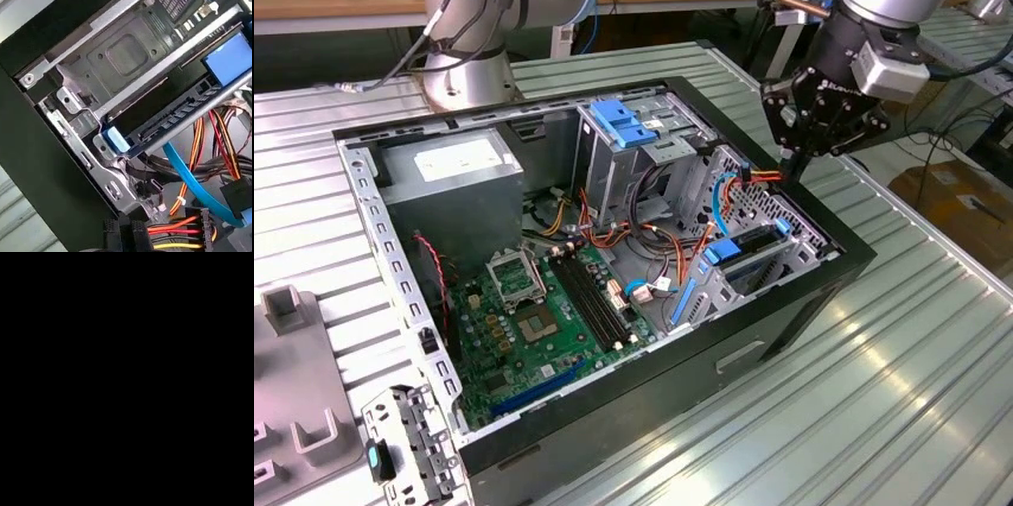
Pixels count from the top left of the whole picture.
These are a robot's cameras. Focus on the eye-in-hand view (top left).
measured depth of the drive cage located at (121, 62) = 0.338 metres
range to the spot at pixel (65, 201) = 0.179 metres
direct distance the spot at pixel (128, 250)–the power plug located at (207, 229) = 0.074 metres
